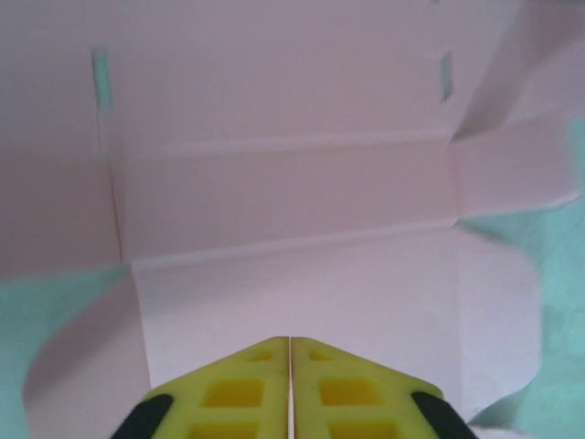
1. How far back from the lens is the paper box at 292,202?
About 5.9 in
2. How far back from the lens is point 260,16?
About 5.6 in
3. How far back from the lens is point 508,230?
About 7.1 in
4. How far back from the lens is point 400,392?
About 2.5 in
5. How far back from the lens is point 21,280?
About 4.9 in
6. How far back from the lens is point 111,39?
About 5.1 in
